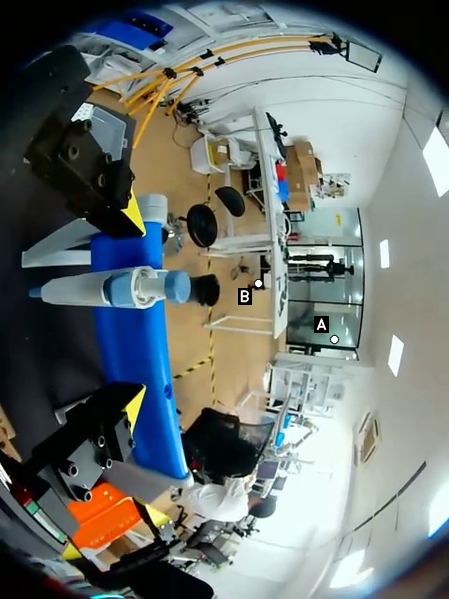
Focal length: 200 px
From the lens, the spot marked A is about 4.85 m away.
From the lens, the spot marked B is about 3.31 m away.
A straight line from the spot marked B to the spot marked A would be 3.33 m long.
